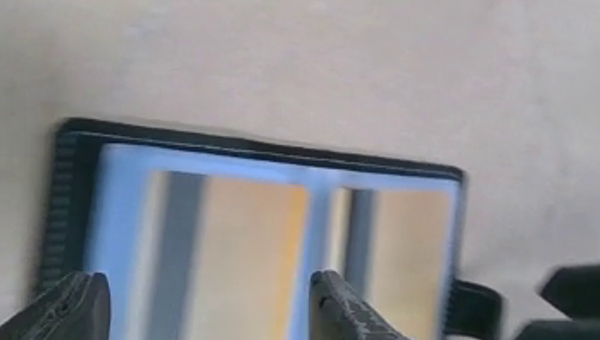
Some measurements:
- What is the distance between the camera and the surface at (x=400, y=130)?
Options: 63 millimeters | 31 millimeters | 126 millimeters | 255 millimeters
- 255 millimeters
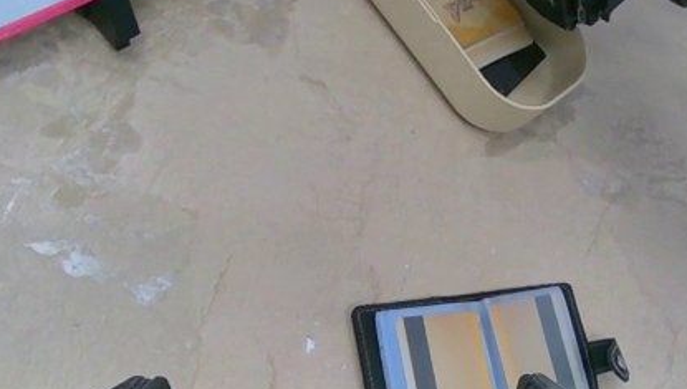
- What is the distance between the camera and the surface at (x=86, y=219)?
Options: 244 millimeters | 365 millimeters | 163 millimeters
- 365 millimeters
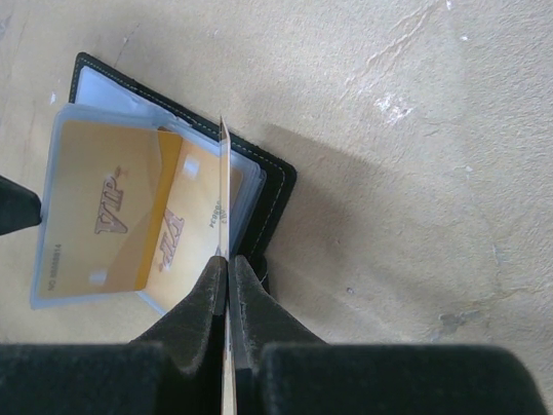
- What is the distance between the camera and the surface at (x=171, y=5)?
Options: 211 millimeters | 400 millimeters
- 211 millimeters
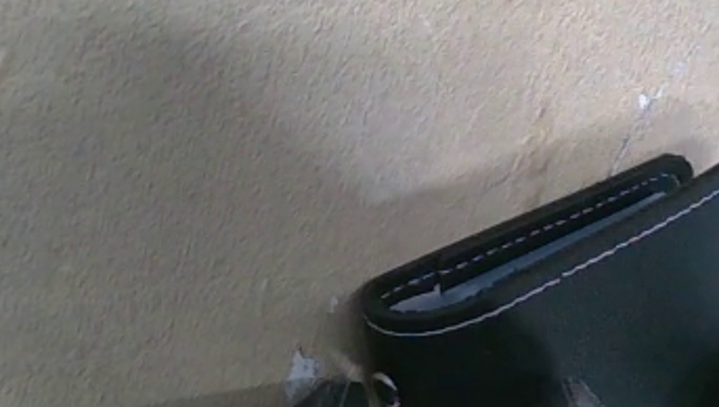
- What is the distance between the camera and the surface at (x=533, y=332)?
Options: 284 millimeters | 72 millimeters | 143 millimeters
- 143 millimeters
